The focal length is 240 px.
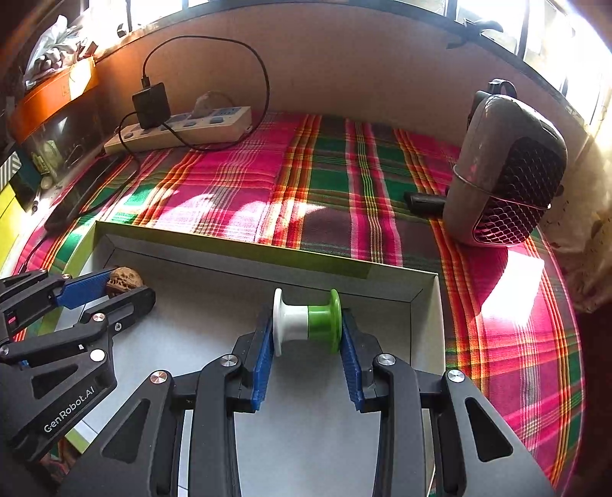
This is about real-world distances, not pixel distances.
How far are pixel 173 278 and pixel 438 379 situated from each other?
16.0 centimetres

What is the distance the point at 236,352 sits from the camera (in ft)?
0.271

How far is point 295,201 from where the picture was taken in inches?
7.54

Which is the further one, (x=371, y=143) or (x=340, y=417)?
(x=371, y=143)

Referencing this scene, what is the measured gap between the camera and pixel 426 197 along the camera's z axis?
0.196m

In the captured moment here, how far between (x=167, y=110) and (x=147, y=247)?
269 millimetres

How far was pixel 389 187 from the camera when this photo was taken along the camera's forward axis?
0.215m

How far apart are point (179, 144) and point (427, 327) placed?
0.336m

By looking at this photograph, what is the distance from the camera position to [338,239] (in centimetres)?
17.0

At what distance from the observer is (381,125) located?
0.316m

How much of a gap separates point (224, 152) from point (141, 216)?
0.122 m

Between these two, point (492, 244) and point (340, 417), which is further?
point (492, 244)

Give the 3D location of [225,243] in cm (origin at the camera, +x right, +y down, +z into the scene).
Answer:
(-4.2, -0.7, 12.1)

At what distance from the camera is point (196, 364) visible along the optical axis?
0.369 ft

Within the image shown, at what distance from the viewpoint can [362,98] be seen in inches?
11.61

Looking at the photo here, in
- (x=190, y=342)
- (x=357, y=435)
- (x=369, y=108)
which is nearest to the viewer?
(x=357, y=435)

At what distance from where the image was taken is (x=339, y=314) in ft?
0.336

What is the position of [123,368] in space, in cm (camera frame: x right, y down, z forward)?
(-11.5, 7.1, 10.4)

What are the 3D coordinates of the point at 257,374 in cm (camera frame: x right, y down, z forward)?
(-1.6, 3.9, 7.1)

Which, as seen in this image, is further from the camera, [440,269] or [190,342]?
[440,269]

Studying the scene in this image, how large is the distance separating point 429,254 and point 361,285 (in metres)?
0.078

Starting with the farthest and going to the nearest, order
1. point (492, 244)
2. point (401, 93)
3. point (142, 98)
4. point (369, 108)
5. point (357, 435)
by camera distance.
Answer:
point (369, 108)
point (401, 93)
point (142, 98)
point (492, 244)
point (357, 435)

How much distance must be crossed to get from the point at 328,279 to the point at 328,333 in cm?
3.4
